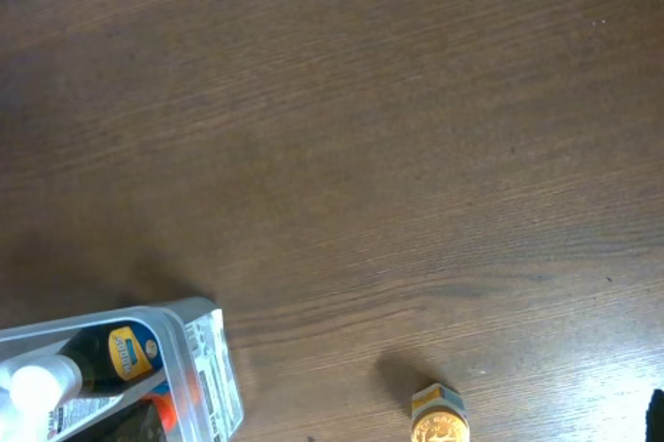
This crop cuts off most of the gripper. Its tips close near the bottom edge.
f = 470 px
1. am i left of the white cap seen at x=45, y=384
no
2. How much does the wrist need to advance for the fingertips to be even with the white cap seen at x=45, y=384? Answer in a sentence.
The approach-axis offset between the TCP and the white cap seen at x=45, y=384 is 13.0 cm.
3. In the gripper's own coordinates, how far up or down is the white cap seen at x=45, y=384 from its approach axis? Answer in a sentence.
The gripper's vertical error to the white cap seen at x=45, y=384, expressed in its own frame, is 10.0 cm down.
